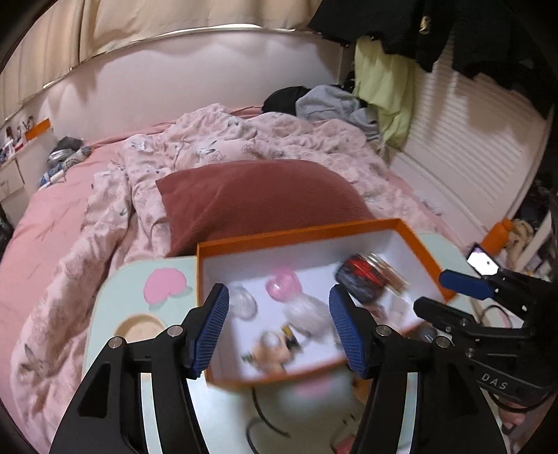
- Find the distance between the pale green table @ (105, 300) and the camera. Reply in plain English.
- Around 0.199 m.
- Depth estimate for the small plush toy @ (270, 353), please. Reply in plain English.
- I'd say 0.163 m.
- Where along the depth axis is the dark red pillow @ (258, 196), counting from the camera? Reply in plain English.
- The dark red pillow @ (258, 196) sits about 0.275 m away.
